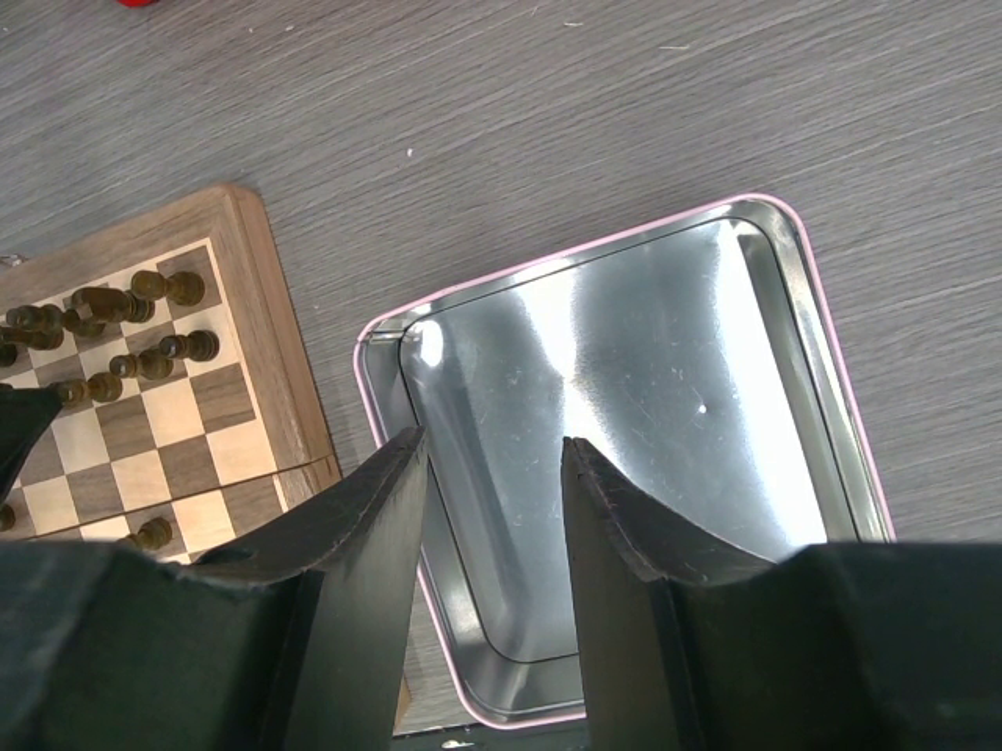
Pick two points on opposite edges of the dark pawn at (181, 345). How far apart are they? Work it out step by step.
True size ≈ 2.7 cm
Edge pixels: (160, 345), (218, 345)
Size in pixels = 218 - 160 = 58 px
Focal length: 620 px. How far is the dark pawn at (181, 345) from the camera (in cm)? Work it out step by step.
Distance = focal length × true size / size in pixels = 620 × 2.7 / 58 = 28.9 cm
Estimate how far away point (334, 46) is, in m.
0.30
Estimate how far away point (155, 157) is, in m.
0.33
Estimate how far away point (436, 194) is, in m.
0.30
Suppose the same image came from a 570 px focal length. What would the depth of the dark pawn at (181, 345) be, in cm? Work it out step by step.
Distance = focal length × true size / size in pixels = 570 × 2.7 / 58 = 26.5 cm
